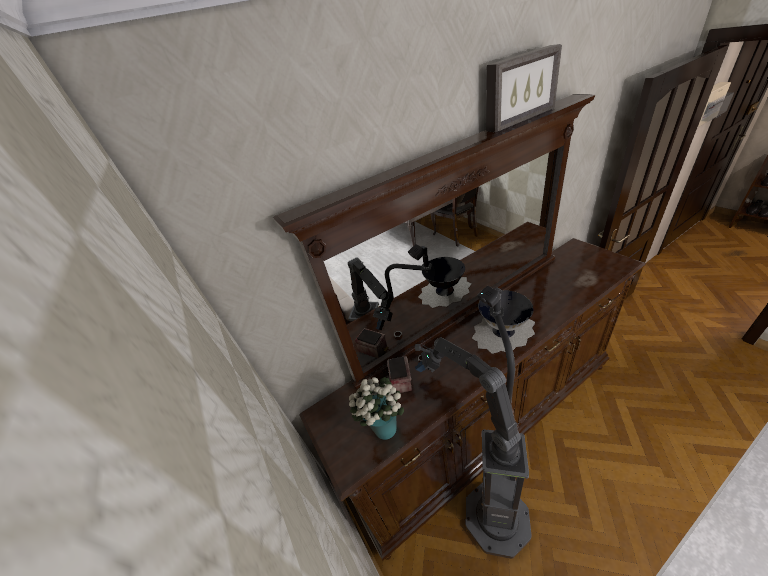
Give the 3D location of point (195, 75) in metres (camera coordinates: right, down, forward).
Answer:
(-0.495, -0.558, 0.856)

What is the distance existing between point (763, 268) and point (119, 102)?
4.994m

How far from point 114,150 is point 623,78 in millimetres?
2445

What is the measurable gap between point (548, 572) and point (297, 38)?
8.879 ft

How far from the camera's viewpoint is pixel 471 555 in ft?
6.272

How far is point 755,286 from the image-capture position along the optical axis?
3045 millimetres

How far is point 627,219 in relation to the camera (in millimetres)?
2399

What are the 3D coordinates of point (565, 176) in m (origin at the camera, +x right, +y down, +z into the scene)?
(1.106, -0.679, 1.983)

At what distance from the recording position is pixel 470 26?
1.211 meters

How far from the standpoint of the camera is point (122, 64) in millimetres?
776

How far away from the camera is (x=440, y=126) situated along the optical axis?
4.386 ft

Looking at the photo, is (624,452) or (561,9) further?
(624,452)

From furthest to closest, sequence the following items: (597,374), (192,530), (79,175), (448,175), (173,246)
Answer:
(597,374)
(448,175)
(173,246)
(79,175)
(192,530)

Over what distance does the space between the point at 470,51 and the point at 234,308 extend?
133.1 centimetres

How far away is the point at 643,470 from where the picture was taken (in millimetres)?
2085

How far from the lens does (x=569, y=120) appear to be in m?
1.631

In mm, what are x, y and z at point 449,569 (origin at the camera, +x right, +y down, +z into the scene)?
(378, 1626, 1881)

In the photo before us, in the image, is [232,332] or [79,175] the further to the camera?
[232,332]

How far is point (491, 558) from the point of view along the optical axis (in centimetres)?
188.5

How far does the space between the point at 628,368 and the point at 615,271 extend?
113.3cm

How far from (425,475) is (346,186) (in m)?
1.507

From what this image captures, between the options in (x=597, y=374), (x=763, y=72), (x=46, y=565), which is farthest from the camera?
(x=763, y=72)

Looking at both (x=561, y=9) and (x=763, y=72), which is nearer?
(x=561, y=9)
